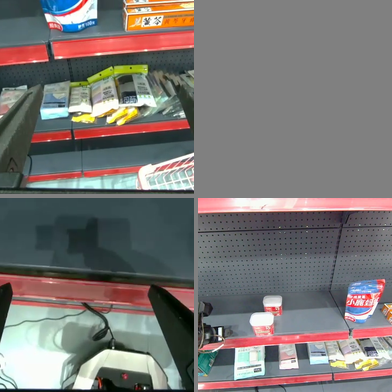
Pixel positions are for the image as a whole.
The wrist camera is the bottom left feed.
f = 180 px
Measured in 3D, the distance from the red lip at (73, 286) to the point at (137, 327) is one hundred one centimetres.
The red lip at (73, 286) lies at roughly eighteen centimetres from the camera.
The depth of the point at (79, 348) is one hundred seven centimetres.
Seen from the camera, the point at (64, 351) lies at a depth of one hundred six centimetres.
